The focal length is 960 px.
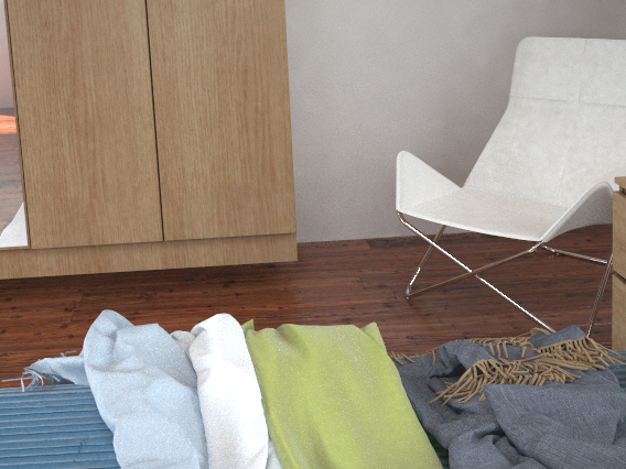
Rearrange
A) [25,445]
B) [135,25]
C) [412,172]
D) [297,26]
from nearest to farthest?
[25,445] < [135,25] < [412,172] < [297,26]

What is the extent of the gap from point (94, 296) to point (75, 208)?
380mm

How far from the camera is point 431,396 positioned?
6.13 feet

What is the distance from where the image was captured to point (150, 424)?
169cm

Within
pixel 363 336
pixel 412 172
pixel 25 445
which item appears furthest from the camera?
pixel 412 172

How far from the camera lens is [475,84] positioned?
3.73 metres

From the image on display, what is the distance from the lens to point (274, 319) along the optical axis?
122 inches

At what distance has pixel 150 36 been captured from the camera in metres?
2.97

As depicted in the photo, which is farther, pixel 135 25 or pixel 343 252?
pixel 343 252

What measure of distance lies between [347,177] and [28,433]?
85.2 inches

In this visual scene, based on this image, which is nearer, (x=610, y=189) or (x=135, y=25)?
(x=610, y=189)

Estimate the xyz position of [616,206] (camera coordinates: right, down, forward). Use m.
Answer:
(0.79, -0.08, 2.61)

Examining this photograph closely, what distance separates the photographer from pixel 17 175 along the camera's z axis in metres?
3.07

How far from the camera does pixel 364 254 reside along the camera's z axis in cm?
368

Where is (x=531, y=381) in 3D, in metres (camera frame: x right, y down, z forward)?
(0.37, 0.25, 1.76)

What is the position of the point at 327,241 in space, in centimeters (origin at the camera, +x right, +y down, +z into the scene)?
(6, 2, 385)

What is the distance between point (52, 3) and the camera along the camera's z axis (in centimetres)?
291

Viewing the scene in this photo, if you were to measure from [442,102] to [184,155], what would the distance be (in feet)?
3.77

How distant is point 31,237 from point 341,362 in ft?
5.28

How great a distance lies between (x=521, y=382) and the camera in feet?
5.80

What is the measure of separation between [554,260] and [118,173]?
1.58 meters

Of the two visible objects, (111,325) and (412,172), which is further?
(412,172)

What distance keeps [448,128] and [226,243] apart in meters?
1.07
